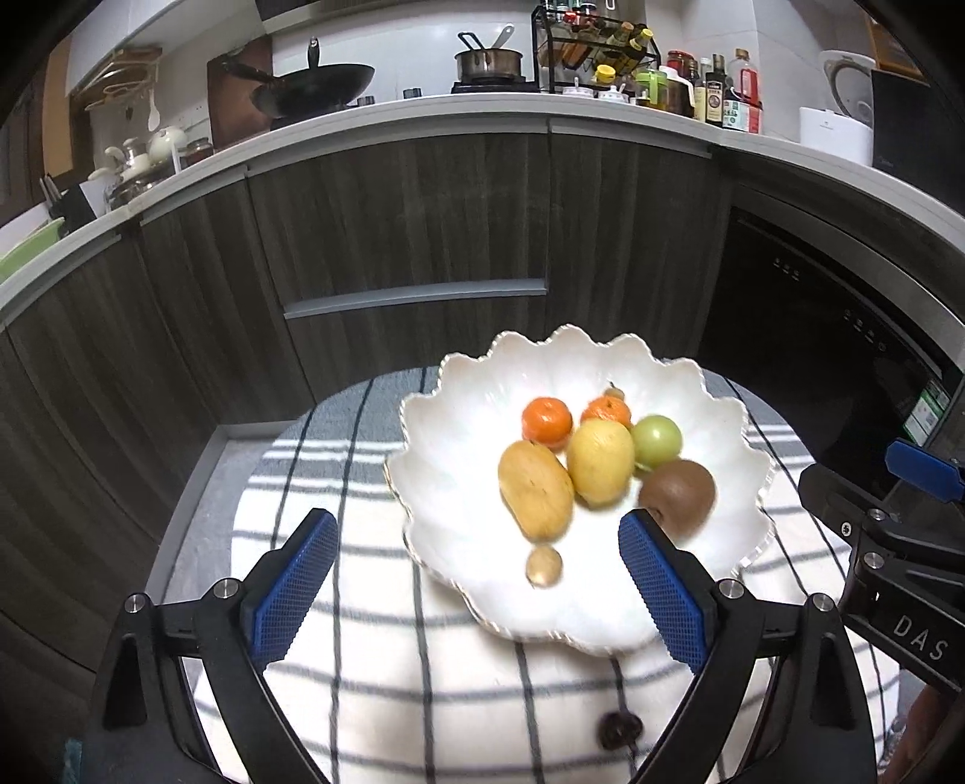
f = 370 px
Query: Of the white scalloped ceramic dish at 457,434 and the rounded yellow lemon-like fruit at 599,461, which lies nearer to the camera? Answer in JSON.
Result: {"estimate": "rounded yellow lemon-like fruit"}
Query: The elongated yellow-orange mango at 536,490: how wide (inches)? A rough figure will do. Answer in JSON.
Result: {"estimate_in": 2}
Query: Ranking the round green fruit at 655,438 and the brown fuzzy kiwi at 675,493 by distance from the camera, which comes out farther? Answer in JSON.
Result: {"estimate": "round green fruit"}
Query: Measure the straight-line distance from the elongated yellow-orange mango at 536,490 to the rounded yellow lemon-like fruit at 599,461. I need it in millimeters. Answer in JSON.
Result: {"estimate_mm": 48}
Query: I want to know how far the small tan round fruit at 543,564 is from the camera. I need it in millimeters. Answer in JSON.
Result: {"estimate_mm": 219}
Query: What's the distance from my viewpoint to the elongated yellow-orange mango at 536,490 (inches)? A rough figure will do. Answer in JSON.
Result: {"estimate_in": 10}
